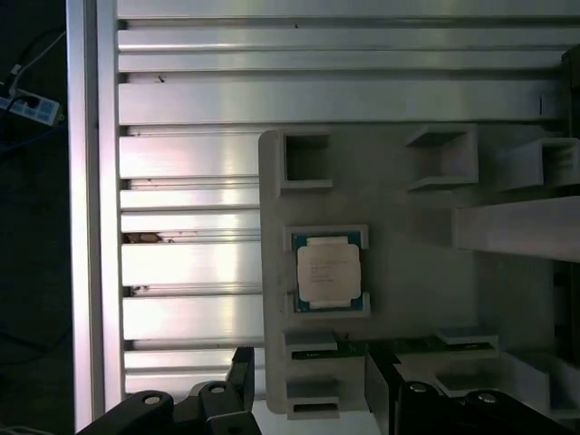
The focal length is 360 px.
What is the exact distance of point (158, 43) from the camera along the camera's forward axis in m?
0.27

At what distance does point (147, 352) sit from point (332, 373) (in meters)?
0.14

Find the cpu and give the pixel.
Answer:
(328,275)

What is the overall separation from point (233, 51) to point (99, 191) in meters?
0.14

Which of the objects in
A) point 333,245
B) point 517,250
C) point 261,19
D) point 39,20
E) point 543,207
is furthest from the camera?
point 39,20

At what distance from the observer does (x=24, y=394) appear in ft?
3.51

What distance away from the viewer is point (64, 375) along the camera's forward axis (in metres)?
1.07

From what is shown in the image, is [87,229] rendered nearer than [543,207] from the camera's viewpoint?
No

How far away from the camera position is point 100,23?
263mm

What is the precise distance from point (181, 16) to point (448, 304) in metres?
0.29

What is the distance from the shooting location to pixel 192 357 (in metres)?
0.27

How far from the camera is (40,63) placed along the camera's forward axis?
105.8cm

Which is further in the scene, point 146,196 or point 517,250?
point 146,196

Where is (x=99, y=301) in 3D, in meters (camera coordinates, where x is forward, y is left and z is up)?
(0.263, 0.140, -0.058)

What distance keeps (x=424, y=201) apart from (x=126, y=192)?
220mm

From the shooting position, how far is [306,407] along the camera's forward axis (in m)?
0.24

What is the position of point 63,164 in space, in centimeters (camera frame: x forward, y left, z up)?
(105.4, 66.6, 17.3)

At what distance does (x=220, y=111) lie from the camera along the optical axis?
26.6 cm
